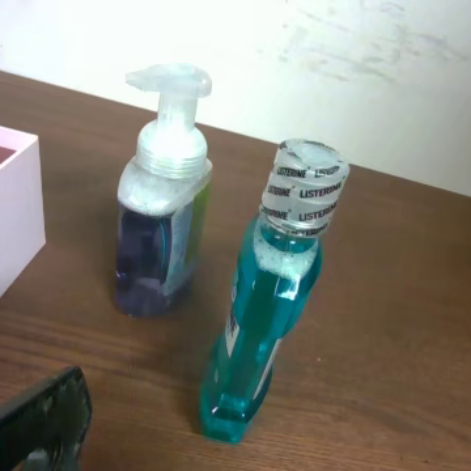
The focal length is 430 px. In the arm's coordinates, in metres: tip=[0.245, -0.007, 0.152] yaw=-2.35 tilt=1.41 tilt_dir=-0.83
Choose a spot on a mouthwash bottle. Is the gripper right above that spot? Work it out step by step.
Mouthwash bottle: pixel (279, 259)
Going straight down, the gripper lands: below the image
Offset right in the image ~ 0.001 m
Offset up in the image ~ 0.083 m
Image right, in the arm's axes = (cos(yaw), sin(yaw)) = (cos(-2.35), sin(-2.35)) = (-0.703, -0.711)
Image up, in the arm's axes = (-sin(yaw), cos(yaw)) = (0.711, -0.703)
Move = offset right * image right + offset up * image up = 0.001 * (-0.703, -0.711) + 0.083 * (0.711, -0.703) = (0.058, -0.059) m
Goal = tip + move = (0.245, -0.007) + (0.058, -0.059) = (0.303, -0.066) m
Distance to move = sqrt(0.058**2 + (-0.059)**2) = 0.083 m
Lined up (within 0.02 m)? 0.083 >= 0.02, so no
